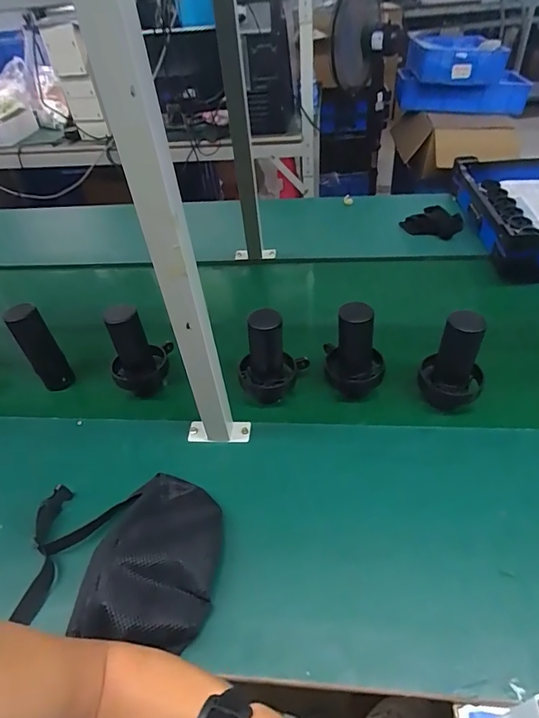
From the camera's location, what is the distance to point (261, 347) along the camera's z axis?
707 mm

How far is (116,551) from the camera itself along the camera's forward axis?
0.519 m

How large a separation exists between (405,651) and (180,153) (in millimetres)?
1845

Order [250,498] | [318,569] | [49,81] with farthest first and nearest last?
[49,81] > [250,498] > [318,569]

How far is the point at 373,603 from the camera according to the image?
21.60 inches

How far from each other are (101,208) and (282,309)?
2.434ft

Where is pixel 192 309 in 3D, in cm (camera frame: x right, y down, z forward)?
(-9.2, -5.9, 52.9)

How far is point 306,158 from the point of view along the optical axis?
1.853m

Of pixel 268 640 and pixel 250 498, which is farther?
pixel 250 498

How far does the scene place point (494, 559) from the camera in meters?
0.562

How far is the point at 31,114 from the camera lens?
1972mm

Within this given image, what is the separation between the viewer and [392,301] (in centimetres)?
114.9

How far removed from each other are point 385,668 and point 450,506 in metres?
0.228

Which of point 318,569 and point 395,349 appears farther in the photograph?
point 395,349

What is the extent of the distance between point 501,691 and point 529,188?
49.36 inches

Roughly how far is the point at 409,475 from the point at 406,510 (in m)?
0.054

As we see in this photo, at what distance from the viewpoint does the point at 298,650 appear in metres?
0.505

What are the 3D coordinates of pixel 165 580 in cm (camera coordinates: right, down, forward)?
(-12.2, 25.8, 51.6)

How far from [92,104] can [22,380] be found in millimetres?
1352

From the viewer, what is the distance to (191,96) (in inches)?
70.93

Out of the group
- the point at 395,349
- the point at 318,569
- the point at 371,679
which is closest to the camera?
the point at 371,679

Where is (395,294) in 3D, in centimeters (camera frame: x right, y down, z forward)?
(32.5, -16.7, 114.0)

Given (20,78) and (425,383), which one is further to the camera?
(20,78)
